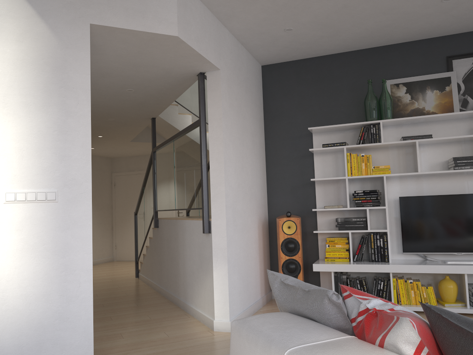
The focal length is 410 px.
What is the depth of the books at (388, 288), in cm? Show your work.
Endpoints: (388, 276), (389, 301)
Physical size: about 26.2 cm
Size in the image = sqrt((389 - 388)^2 + (301 - 276)^2) = 25 px
Depth = focal length * physical size / size in the image = 410 * 26.2 / 25 = 429.7 cm
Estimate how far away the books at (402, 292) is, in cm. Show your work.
Endpoints: (399, 276), (404, 304)
Physical size: about 30.5 cm
Size in the image = sqrt((404 - 399)^2 + (304 - 276)^2) = 28 px
Depth = focal length * physical size / size in the image = 410 * 30.5 / 28 = 446.6 cm
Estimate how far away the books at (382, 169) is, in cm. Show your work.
Endpoints: (372, 170), (390, 168)
Physical size: about 19.6 cm
Size in the image = sqrt((390 - 372)^2 + (170 - 168)^2) = 18 px
Depth = focal length * physical size / size in the image = 410 * 19.6 / 18 = 446.4 cm
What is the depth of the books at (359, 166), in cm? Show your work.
Endpoints: (358, 154), (359, 175)
Physical size: about 24.5 cm
Size in the image = sqrt((359 - 358)^2 + (175 - 154)^2) = 21 px
Depth = focal length * physical size / size in the image = 410 * 24.5 / 21 = 478.3 cm
